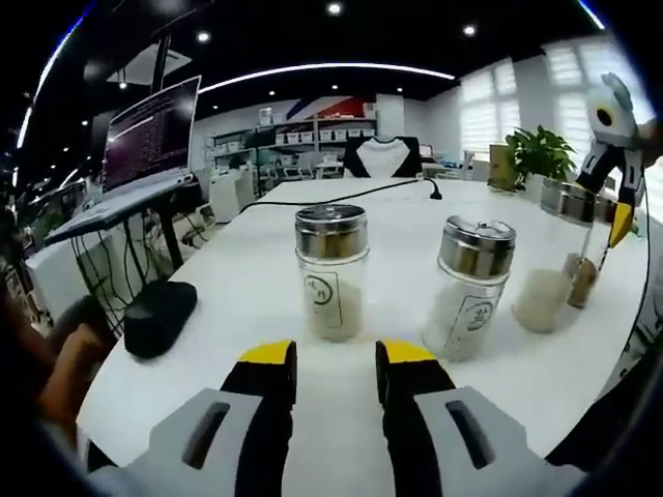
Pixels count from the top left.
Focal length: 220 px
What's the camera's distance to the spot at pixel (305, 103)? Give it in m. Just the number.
4.440
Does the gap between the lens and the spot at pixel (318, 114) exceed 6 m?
Nope.
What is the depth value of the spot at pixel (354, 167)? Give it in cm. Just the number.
126.1
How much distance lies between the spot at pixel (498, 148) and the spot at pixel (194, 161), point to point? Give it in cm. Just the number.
629.2
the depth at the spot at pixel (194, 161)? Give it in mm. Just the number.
4585
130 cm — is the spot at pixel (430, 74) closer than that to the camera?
Nope.
